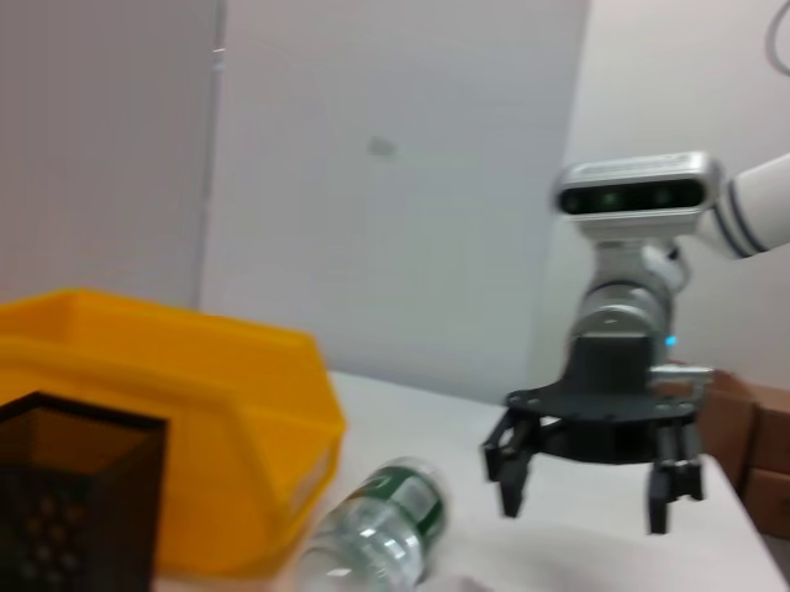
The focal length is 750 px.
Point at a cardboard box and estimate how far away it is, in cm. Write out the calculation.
Pixel: (767, 500)
Endpoints: (766, 471), (766, 533)
Span in the image = 533 - 471 = 62 px
Real span ≈ 20.3 cm
Distance = focal length * real span / span in the image = 750 * 20.3 / 62 = 245.6 cm
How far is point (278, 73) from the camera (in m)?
0.820
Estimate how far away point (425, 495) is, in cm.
45.2
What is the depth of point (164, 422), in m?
0.364
